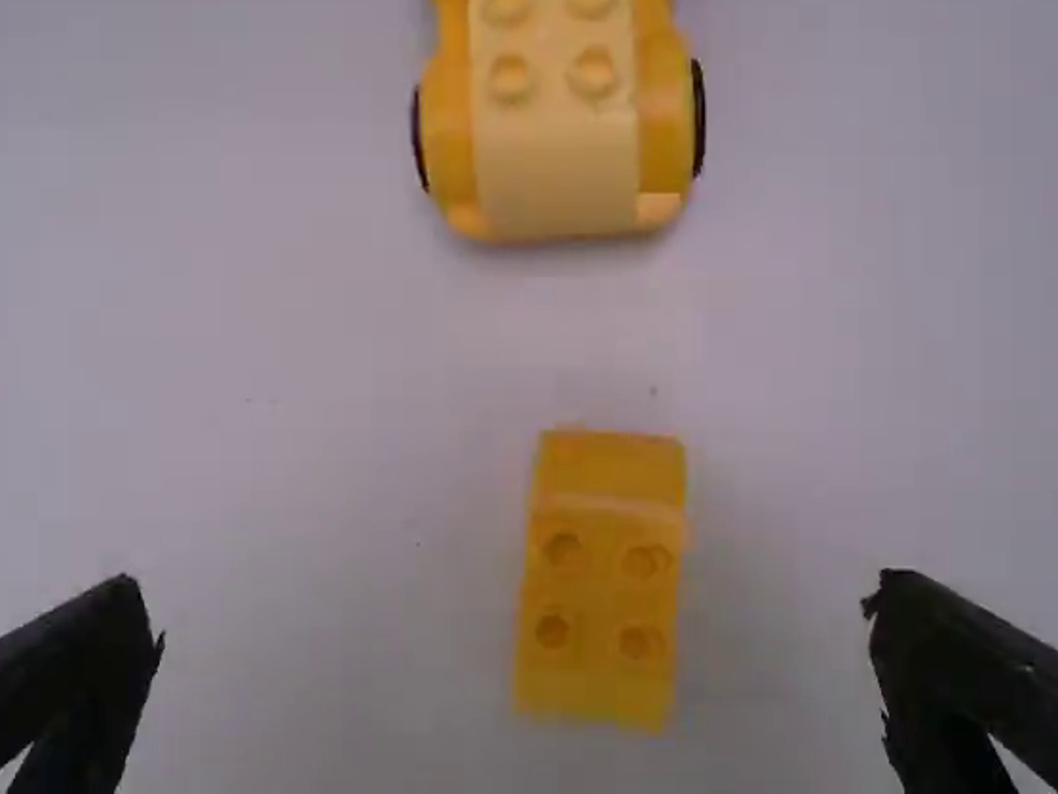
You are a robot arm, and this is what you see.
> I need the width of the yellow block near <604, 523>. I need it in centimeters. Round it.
Around 3 centimeters.
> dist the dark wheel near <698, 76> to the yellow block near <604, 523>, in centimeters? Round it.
Around 9 centimeters.
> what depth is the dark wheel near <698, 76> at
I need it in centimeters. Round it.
Around 15 centimeters.
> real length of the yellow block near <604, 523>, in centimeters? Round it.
Around 6 centimeters.
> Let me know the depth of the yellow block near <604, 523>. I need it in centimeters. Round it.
Around 15 centimeters.
